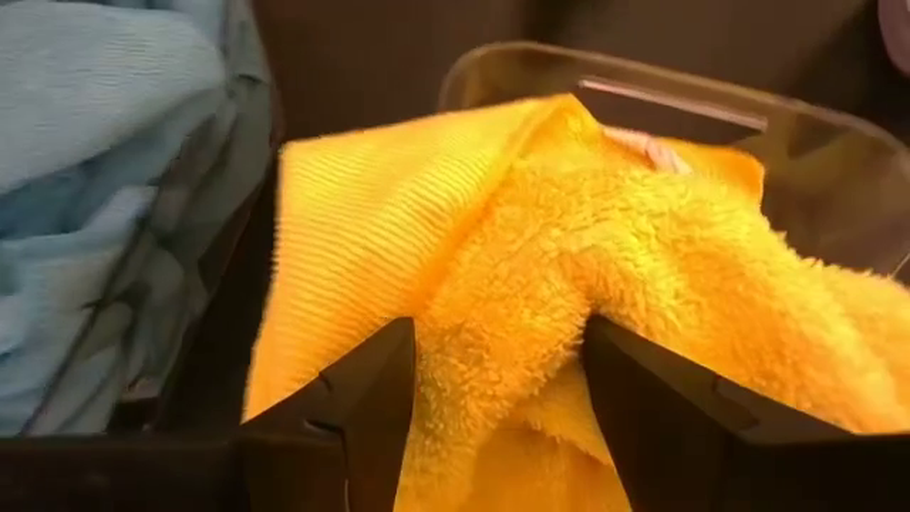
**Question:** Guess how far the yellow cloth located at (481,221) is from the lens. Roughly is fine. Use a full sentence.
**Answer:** Seen from the camera, the yellow cloth located at (481,221) lies at a depth of 11 centimetres.

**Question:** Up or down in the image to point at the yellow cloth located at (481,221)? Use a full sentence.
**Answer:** Seen from the hand camera, aiming at the yellow cloth located at (481,221) calls for a shift up.

